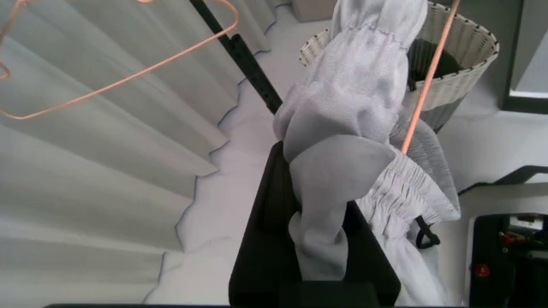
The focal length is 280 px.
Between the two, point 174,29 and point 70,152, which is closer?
point 70,152

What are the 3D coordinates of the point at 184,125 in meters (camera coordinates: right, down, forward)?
(-0.396, -0.136, 1.275)

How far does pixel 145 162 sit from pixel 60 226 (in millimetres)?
369

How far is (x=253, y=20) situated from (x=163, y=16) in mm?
548

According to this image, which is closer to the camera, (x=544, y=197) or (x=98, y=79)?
(x=544, y=197)

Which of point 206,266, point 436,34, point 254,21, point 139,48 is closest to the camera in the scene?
point 436,34

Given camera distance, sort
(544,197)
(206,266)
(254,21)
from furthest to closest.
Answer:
1. (254,21)
2. (206,266)
3. (544,197)

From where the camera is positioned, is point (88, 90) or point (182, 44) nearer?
point (88, 90)

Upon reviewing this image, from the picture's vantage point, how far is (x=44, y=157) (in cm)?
85.8

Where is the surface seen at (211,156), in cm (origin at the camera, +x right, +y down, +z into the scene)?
(-31.2, 0.6, 147.1)

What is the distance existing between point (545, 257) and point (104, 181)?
130.1cm

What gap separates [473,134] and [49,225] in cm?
150.3

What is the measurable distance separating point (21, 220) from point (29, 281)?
0.210m

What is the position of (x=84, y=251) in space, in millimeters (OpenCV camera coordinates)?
(-686, 357, 1015)

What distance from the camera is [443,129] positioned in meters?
1.075

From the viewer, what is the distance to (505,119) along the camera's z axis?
39.52 inches

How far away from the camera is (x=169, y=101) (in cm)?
116.9

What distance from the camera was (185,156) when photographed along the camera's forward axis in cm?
128.1

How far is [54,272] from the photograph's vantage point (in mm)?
931

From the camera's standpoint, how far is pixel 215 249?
1.268 meters

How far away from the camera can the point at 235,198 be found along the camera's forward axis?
133.6 cm

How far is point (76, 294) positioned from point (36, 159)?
0.528 m

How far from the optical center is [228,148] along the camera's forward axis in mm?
1482
